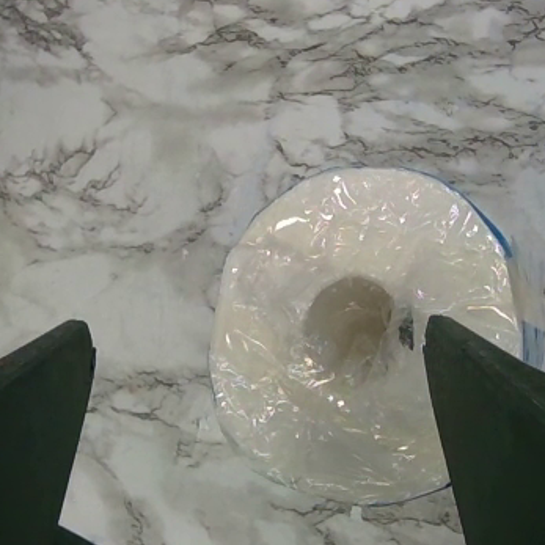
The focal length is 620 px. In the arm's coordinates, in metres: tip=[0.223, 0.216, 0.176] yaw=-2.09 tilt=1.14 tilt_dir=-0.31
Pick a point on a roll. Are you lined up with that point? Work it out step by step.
Roll: at (371, 329)
Going straight down, the gripper lands at: (335, 349)
Offset right in the picture ≈ 0.013 m
Offset up in the picture ≈ 0.006 m
Picture right, in the arm's axes = (cos(yaw), sin(yaw)) = (cos(-2.09), sin(-2.09)) = (-0.496, -0.868)
Picture up, in the arm's axes = (-sin(yaw), cos(yaw)) = (0.868, -0.496)
Move = offset right × picture right + offset up × picture up = 0.013 × (-0.496, -0.868) + 0.006 × (0.868, -0.496) = (-0.001, -0.014) m
New position = tip + move = (0.223, 0.216) + (-0.001, -0.014) = (0.222, 0.202) m
Distance to move = √((-0.001)² + (-0.014)²) = 0.014 m
Lined up (within 0.02 m)? 0.014 < 0.02, so yes
